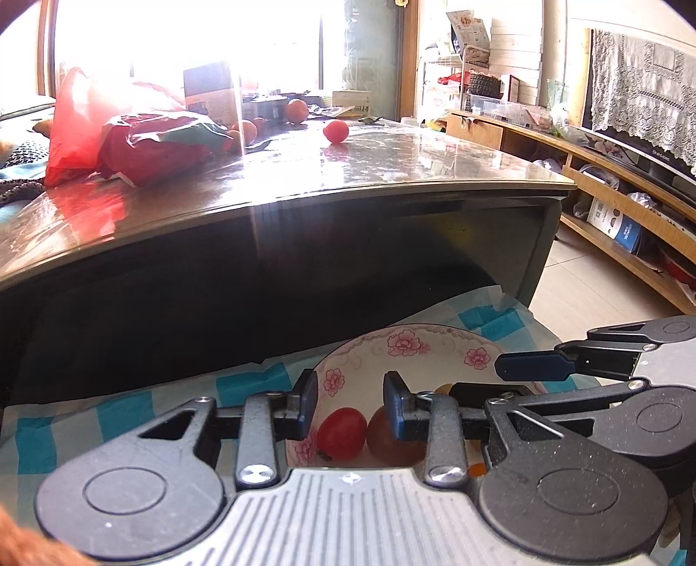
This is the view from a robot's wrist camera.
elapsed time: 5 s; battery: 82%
Input: Work out how far the point at (349, 306) is from the camera's viewpoint. Tell me briefly.
Output: Maybe 25.2 cm.
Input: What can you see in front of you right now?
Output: Black gripper jaws are over a white floral plate of red, round produce on a checked cloth, with a shiny table holding bags and more round red items behind it, and a wooden shelf unit to the right.
Input: From the camera, how far is the point at (263, 261)? Answer in a sentence.
Output: The point at (263, 261) sits about 19.4 cm away.
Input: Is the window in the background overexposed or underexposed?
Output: Overexposed
Input: Is the red tomato located at (342, 433) less than 15 cm from the camera? Return a boolean.
Output: false
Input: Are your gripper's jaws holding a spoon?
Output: No, there is no spoon in the jaws.
Input: Distance from camera to the point at (367, 222): does it exceed 30 cm? Return a boolean.
Output: false
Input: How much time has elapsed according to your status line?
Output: 5 seconds
